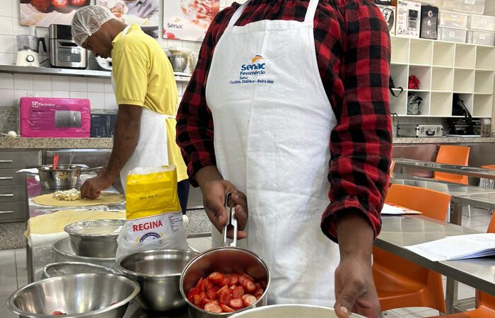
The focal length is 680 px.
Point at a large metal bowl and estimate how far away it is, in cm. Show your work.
Position in the image: (157, 276)
Edge pixels: (138, 252), (179, 306)
Apparent size = √((179 − 138)² + (306 − 252)²) = 68 px
Actual size ≈ 15.7 cm
Distance from the camera = focal length × actual size ÷ apparent size = 680 × 15.7 ÷ 68 = 157.0 cm
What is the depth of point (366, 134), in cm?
152.8
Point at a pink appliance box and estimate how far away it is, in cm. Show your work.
Position in the image: (54, 117)
Edge pixels: (19, 116), (90, 119)
Apparent size = √((90 − 19)² + (119 − 116)²) = 71 px
Actual size ≈ 51.8 cm
Distance from the camera = focal length × actual size ÷ apparent size = 680 × 51.8 ÷ 71 = 496.1 cm
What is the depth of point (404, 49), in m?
6.79
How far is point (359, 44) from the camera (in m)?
1.57
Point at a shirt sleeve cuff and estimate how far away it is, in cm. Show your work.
Position in the image: (345, 208)
Edge pixels: (322, 218), (379, 213)
Apparent size = √((379 − 322)² + (218 − 213)²) = 57 px
Actual size ≈ 12.6 cm
Distance from the camera = focal length × actual size ÷ apparent size = 680 × 12.6 ÷ 57 = 150.3 cm
